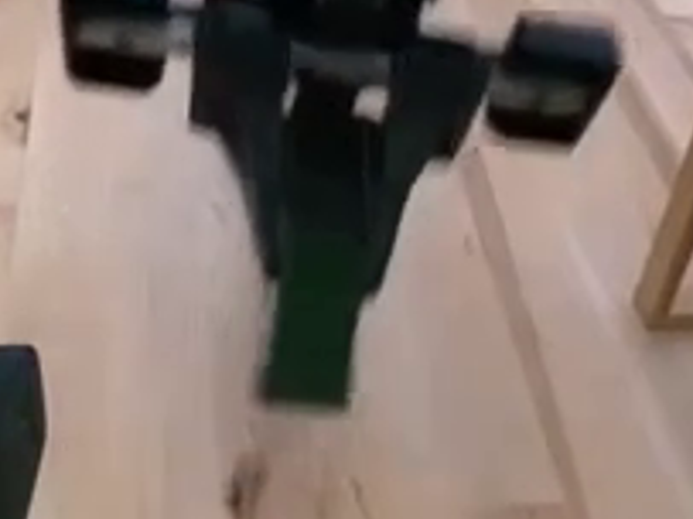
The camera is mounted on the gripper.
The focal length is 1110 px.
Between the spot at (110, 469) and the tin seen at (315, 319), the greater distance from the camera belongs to the spot at (110, 469).
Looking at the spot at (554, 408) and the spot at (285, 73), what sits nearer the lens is the spot at (285, 73).
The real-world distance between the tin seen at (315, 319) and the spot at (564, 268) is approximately 9.0 inches.
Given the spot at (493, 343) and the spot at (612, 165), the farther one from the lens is the spot at (612, 165).
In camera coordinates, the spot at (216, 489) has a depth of 16.7 inches.
